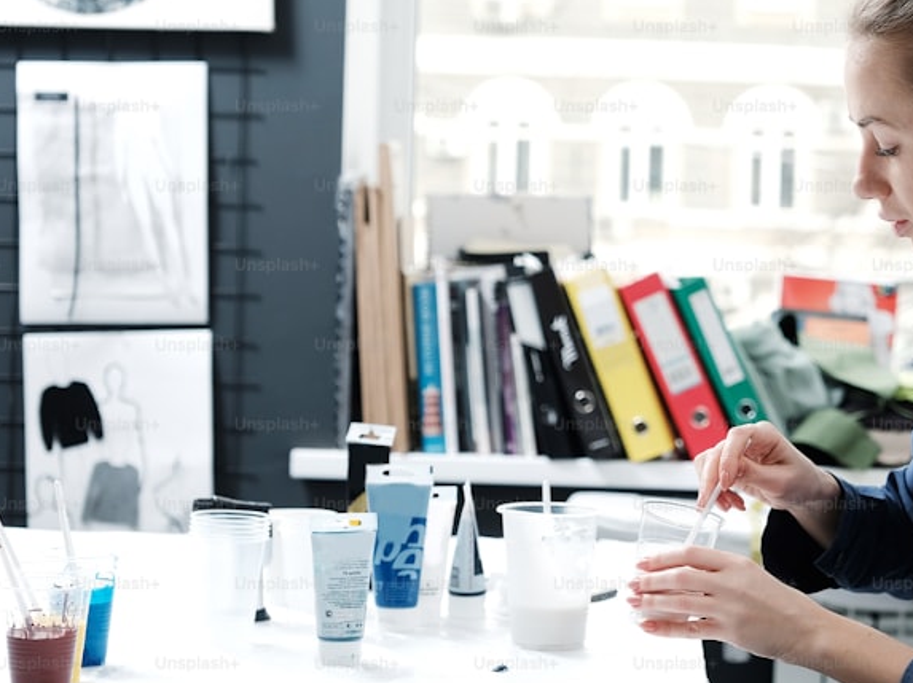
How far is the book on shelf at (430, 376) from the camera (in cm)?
269.7
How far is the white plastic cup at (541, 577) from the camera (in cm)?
142.9
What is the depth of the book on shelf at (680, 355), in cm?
266.0
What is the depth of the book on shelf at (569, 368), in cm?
265.8
